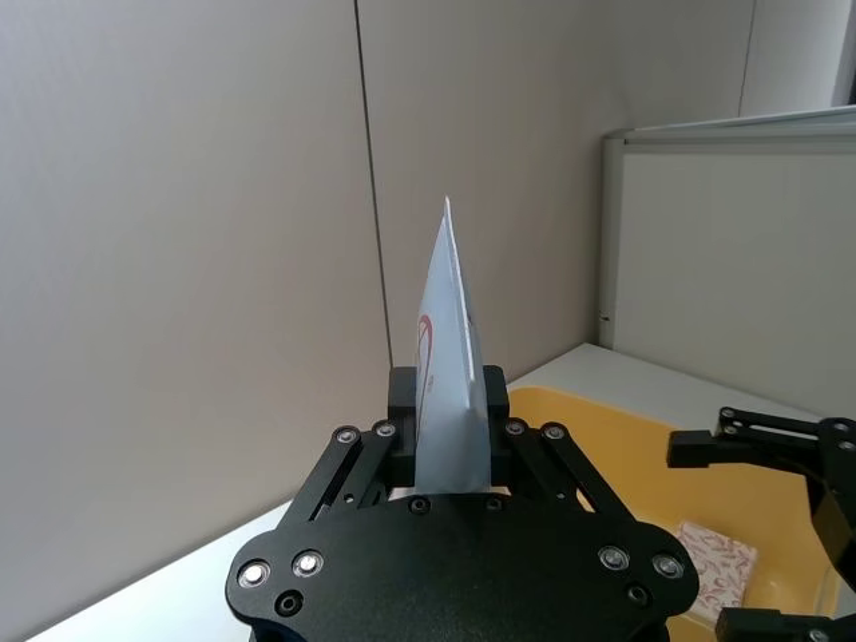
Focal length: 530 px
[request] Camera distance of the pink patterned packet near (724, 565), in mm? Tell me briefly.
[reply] Around 436 millimetres.
